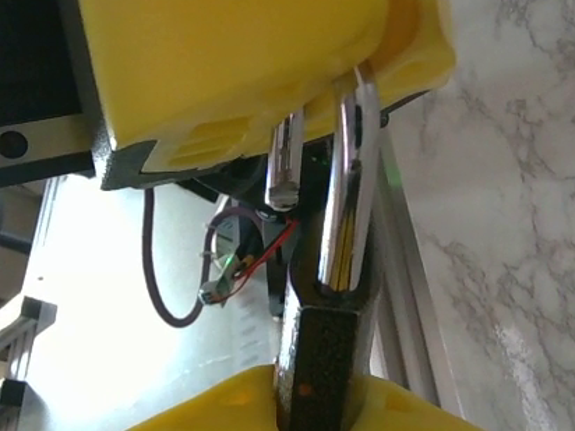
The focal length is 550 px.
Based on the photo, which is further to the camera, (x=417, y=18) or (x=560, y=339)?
(x=560, y=339)

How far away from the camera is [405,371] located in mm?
298

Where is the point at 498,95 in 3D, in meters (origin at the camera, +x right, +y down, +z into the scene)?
(0.124, -0.070, 0.315)

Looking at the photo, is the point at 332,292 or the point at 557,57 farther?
the point at 557,57

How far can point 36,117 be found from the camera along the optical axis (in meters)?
0.117

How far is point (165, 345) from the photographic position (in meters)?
0.483

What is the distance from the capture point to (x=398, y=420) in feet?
0.246

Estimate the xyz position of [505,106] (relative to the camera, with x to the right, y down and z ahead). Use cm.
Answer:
(12.5, -6.2, 30.8)

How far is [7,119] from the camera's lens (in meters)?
0.115

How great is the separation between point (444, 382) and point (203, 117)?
25.4 cm

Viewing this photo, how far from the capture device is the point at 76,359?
604mm

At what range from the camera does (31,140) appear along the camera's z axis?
0.119 meters

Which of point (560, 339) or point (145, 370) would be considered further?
point (145, 370)

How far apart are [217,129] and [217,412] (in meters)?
0.039

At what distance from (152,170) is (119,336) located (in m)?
0.494

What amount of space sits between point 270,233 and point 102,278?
0.302 meters

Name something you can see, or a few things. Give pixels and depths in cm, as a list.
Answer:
- black padlock [318,380]: 7.0 cm

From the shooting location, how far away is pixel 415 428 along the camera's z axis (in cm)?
7.3
